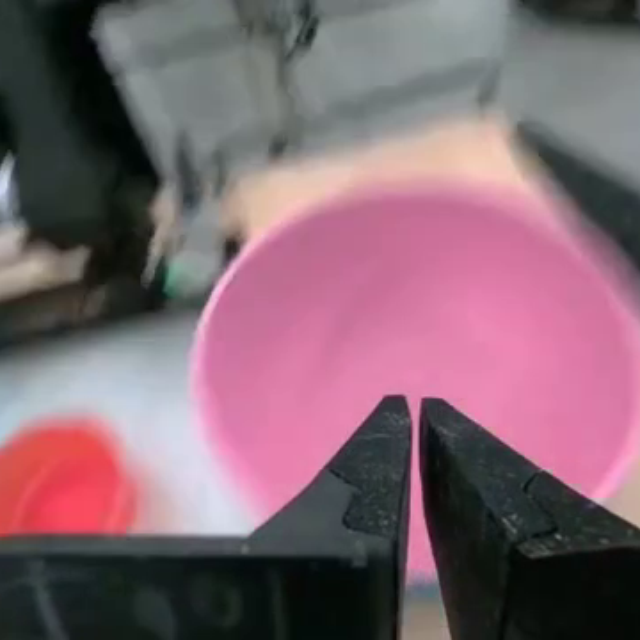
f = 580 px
The pink bowl @ (496, 338): still ahead of the fingertips after they advance 3 inches in the direction they face? Answer yes or no.
Yes

Is the pink bowl @ (496, 338) located on the left relative to the gripper in this image? Answer yes or no.
No

